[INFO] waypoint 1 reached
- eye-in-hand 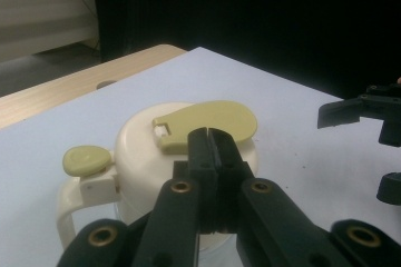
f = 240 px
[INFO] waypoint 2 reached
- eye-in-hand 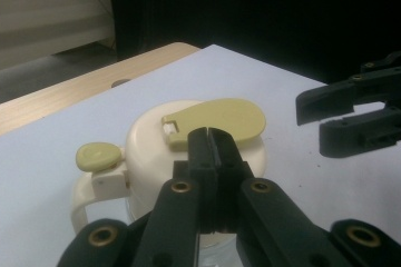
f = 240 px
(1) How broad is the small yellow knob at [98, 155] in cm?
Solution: 1.5
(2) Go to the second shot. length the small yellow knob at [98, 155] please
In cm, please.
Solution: 2.2
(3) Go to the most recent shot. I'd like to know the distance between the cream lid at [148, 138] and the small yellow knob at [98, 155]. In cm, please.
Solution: 2.8
